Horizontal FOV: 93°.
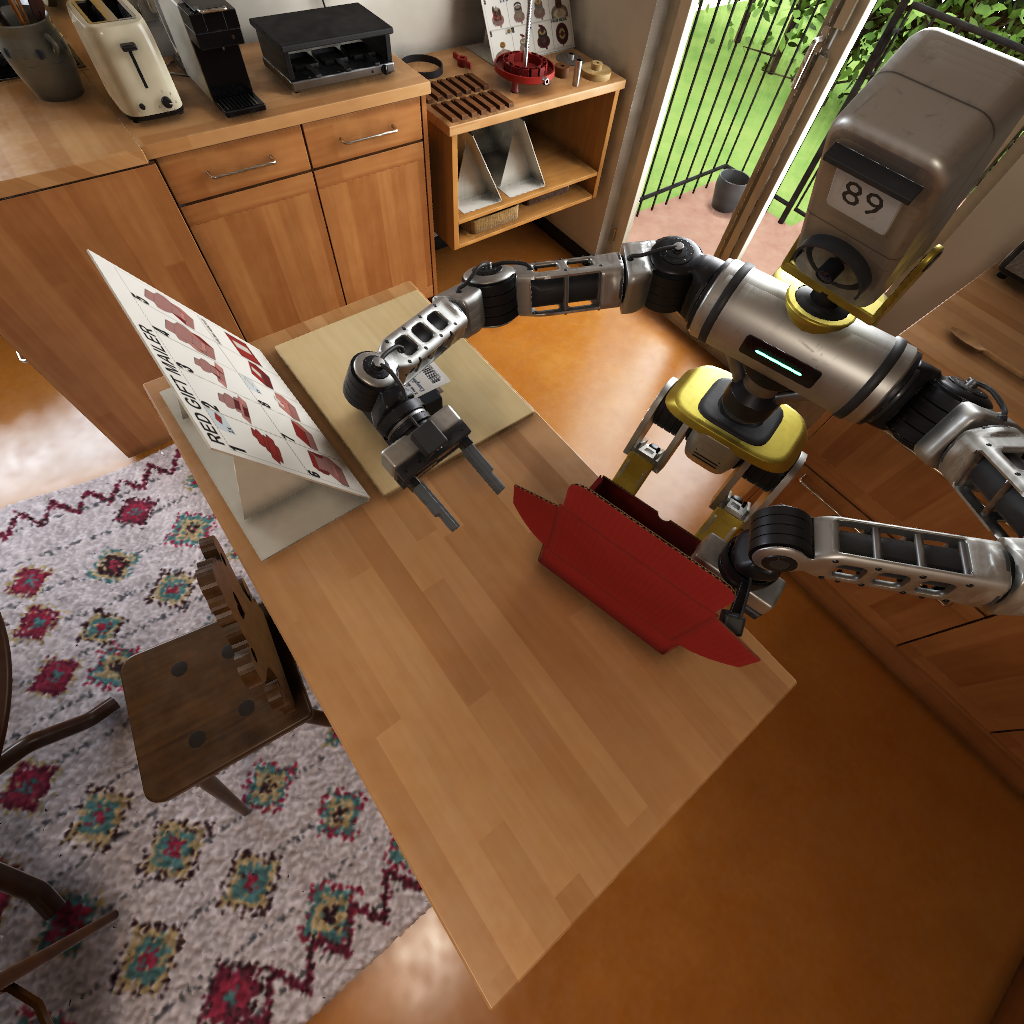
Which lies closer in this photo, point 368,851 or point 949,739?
point 368,851

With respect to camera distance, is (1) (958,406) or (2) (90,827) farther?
(2) (90,827)

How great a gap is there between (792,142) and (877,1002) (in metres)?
2.545

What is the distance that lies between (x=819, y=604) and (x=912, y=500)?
601mm

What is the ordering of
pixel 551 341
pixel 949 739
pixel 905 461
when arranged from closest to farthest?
1. pixel 905 461
2. pixel 949 739
3. pixel 551 341

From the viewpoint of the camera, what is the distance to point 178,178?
1.331 meters

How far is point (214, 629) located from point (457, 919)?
0.843 metres

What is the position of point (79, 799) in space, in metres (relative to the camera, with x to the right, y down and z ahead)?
(-1.160, 0.771, 1.301)

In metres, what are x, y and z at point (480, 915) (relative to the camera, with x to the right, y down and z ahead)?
(-0.037, 0.475, 0.571)

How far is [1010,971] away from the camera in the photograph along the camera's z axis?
4.240 feet

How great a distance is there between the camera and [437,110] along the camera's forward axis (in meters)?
1.661

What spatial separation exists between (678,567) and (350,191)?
1.760 metres

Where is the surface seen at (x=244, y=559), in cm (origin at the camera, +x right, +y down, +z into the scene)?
(-41.7, 7.4, 75.7)

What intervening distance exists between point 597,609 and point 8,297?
5.576 feet

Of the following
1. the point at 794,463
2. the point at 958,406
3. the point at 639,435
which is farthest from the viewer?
the point at 639,435

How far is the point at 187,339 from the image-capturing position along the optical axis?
0.718 metres

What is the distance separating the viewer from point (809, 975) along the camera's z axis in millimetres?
1254

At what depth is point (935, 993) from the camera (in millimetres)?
1258

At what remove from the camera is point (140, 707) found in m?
1.018

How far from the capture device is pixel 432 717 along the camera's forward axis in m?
0.670

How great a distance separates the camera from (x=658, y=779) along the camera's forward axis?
2.150ft

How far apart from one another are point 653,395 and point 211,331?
1805 millimetres

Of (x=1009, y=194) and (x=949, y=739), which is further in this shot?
(x=949, y=739)
